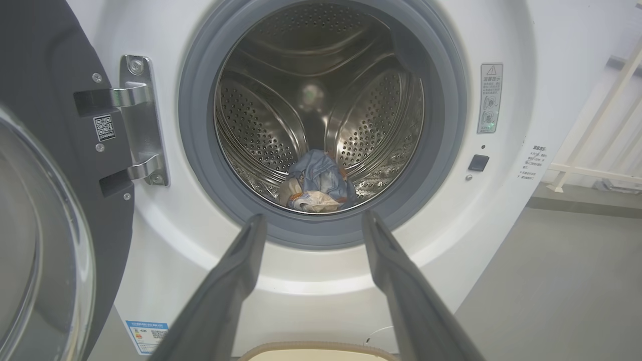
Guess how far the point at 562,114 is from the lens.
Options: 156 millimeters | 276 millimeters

276 millimeters

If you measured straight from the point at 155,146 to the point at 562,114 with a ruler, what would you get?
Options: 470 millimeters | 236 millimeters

470 millimeters

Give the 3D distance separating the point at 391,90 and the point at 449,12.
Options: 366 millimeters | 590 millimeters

366 millimeters

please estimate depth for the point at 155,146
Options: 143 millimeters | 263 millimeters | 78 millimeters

263 millimeters

